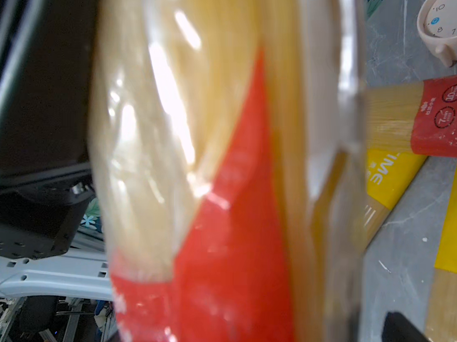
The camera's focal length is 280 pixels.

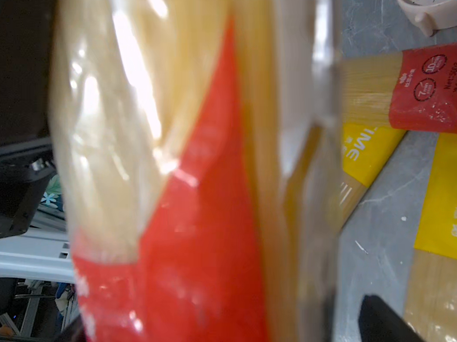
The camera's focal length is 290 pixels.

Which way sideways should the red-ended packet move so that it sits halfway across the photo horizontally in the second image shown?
left
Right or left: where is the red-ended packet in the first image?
right
